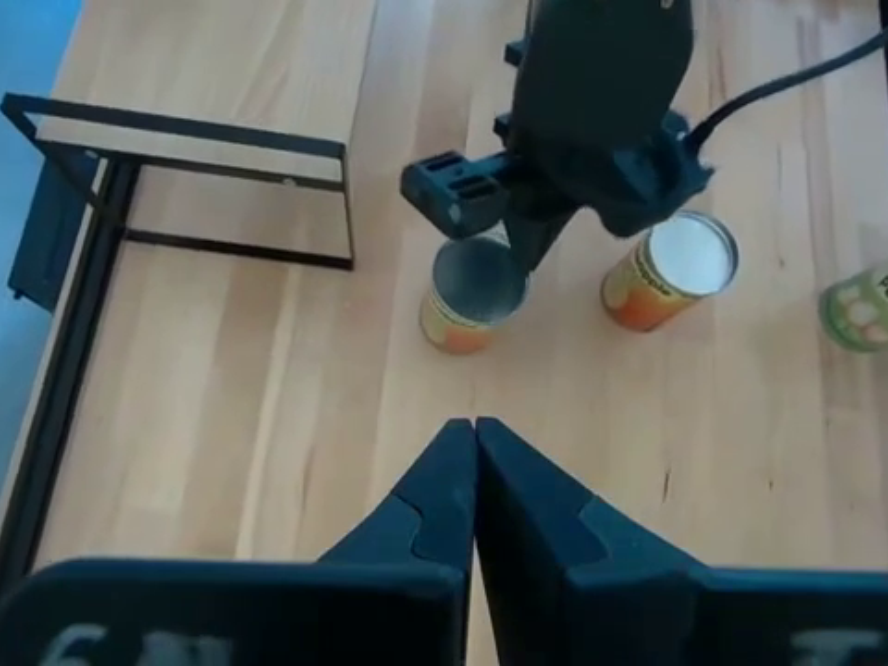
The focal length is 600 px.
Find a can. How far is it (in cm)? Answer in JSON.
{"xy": [676, 269], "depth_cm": 43.2}
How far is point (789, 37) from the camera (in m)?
0.617
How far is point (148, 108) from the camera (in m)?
0.385
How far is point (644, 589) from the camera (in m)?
0.044
